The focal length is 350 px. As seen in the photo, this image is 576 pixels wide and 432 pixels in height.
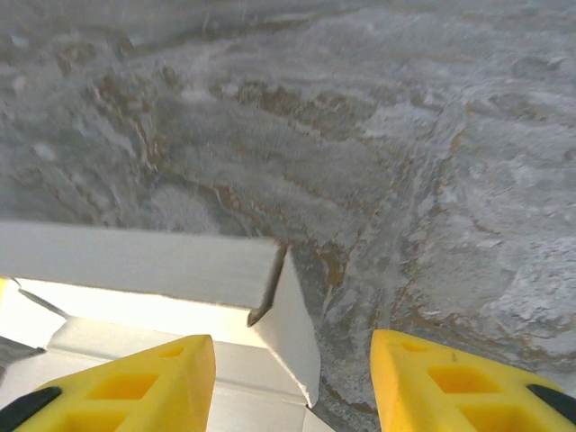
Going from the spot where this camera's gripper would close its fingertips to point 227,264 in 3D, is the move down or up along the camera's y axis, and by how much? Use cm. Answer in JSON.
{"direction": "up", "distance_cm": 2.0}

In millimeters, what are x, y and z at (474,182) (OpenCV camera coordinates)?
(127, -23, 239)

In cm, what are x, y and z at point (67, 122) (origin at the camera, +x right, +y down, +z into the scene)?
(-21.6, -9.1, 33.9)

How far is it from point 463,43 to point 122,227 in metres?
0.31

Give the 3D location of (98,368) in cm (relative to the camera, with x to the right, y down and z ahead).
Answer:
(-4.0, 3.2, 7.2)

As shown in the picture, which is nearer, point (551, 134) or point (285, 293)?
point (285, 293)

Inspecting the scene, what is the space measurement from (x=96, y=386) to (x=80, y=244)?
0.237ft

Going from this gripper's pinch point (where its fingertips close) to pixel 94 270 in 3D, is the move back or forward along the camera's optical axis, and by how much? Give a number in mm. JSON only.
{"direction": "forward", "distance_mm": 22}

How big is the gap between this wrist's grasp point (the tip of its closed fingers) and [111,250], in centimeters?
7.2

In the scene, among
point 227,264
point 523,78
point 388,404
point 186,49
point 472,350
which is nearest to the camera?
point 388,404

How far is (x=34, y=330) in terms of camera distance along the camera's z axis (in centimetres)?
24.5

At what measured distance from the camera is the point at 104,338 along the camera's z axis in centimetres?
24.7

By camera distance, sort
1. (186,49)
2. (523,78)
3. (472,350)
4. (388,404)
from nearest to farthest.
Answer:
(388,404), (472,350), (523,78), (186,49)

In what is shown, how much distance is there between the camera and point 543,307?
203 millimetres

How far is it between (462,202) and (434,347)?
0.18m

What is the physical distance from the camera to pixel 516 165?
9.35 inches

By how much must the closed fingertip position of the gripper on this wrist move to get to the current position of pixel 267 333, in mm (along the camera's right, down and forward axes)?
(-8, 2, 20)

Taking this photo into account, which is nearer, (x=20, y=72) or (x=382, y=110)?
(x=382, y=110)

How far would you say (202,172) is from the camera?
28.6 centimetres

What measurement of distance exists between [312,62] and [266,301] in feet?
0.85

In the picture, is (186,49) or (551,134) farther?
(186,49)

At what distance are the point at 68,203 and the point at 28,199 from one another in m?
0.04

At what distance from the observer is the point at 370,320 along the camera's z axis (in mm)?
219

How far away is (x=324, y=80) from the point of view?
0.30 metres

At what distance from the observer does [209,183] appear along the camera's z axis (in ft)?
0.92

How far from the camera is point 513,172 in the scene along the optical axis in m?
0.24

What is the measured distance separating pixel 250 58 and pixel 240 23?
0.164ft
